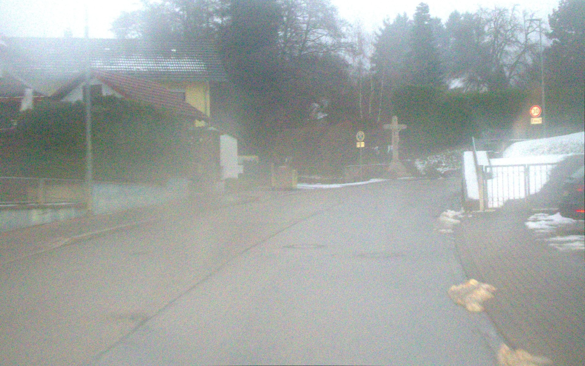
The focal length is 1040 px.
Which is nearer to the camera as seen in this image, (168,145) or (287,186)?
(168,145)

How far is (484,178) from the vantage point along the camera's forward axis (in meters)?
27.7

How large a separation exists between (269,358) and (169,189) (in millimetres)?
24234

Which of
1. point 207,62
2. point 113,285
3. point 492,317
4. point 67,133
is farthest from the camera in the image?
point 207,62

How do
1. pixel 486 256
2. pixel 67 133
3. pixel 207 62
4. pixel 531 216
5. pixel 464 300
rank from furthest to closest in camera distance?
pixel 207 62 → pixel 67 133 → pixel 531 216 → pixel 486 256 → pixel 464 300

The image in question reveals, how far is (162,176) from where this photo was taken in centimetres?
3090

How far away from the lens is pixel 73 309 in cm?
1083

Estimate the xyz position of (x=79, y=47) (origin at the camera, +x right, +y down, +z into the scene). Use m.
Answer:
(-13.00, -8.07, 64.33)

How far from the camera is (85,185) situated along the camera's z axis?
25.5m

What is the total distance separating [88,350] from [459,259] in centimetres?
765

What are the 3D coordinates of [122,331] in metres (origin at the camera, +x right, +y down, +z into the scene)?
(-1.50, 1.35, 9.29)

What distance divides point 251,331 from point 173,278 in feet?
14.2

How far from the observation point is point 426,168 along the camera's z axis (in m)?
64.4

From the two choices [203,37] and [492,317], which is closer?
[492,317]

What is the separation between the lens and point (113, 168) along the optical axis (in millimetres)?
26574

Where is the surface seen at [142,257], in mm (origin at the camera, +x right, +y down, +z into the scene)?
(-2276, 1195, 16082)

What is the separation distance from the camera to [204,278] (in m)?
13.3

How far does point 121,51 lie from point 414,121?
18.7 meters

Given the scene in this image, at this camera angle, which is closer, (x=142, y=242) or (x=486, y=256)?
(x=486, y=256)

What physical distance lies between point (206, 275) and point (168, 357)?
20.2ft

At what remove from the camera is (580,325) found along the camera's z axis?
9180 millimetres

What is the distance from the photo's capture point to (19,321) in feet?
32.4

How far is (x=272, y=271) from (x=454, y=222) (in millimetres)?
9285
